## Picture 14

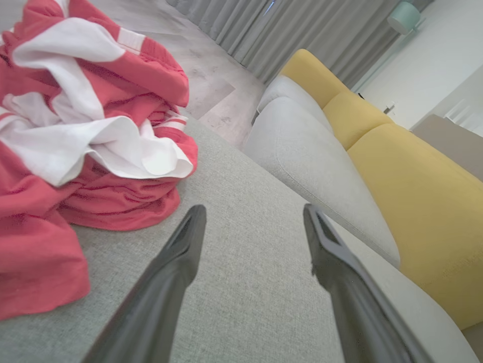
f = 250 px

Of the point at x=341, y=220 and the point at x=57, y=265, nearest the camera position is the point at x=57, y=265.
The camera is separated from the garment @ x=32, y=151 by 6in.
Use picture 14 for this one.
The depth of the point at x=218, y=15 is 128in.
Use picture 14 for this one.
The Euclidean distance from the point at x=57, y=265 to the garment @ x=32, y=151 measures 3in.
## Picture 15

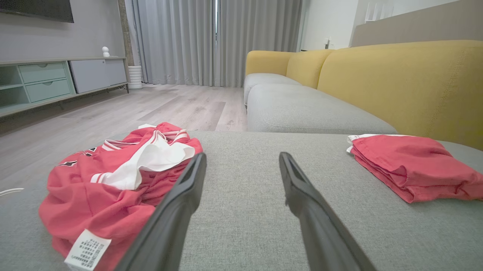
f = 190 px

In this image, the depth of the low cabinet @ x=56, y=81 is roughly 63in.
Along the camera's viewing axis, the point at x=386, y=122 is 30in out.
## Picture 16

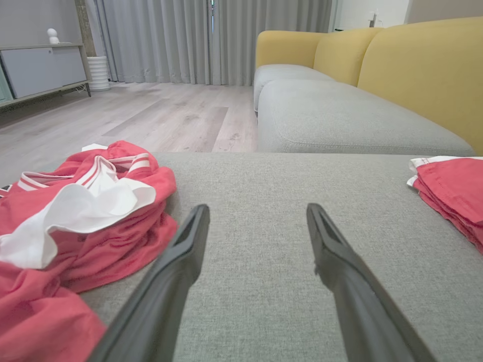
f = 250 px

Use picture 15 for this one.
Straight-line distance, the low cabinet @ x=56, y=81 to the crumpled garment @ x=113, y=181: 84in.
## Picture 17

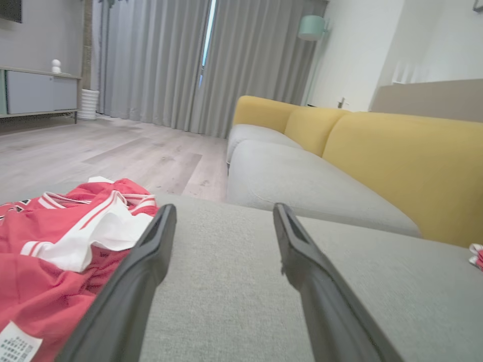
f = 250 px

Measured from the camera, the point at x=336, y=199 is 31in away.
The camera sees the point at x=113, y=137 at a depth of 93in.
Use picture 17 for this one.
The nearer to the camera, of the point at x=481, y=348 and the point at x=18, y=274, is the point at x=18, y=274.
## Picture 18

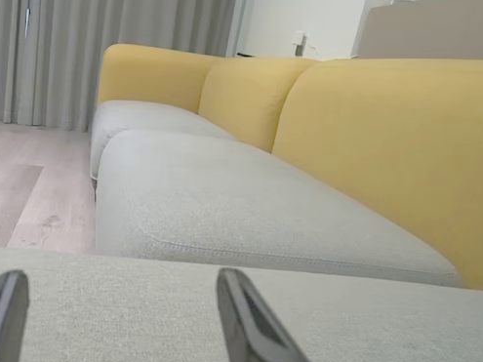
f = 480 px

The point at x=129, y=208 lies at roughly 32in from the camera.
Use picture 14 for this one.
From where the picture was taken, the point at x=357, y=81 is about 133in away.
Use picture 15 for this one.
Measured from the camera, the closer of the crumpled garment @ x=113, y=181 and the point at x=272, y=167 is the crumpled garment @ x=113, y=181.
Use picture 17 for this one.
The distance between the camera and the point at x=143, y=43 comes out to 134in.
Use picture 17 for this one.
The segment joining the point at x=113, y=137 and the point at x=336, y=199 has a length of 90in.
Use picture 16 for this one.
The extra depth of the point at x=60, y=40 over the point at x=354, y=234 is 95in.
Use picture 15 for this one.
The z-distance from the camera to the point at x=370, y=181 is 11in.
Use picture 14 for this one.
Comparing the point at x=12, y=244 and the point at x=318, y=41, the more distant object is the point at x=318, y=41.
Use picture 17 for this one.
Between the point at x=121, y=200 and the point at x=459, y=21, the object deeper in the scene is the point at x=459, y=21.
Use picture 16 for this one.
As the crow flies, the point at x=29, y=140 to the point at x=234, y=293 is 76in.
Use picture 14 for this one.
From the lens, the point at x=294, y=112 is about 48in away.
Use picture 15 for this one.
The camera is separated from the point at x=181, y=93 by 113in.
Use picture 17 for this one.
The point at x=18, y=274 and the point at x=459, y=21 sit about 92in from each other.
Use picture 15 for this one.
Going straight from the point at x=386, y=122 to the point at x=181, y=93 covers 106in.
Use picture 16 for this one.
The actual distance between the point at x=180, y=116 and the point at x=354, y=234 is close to 79in.
